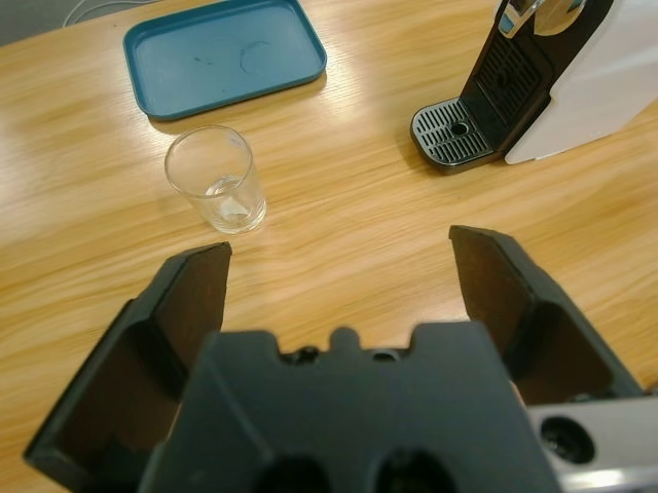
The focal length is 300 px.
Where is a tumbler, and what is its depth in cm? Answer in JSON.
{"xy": [214, 179], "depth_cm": 34.3}
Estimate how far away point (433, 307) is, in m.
0.31
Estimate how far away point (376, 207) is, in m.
0.34
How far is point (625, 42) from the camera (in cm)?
21.6
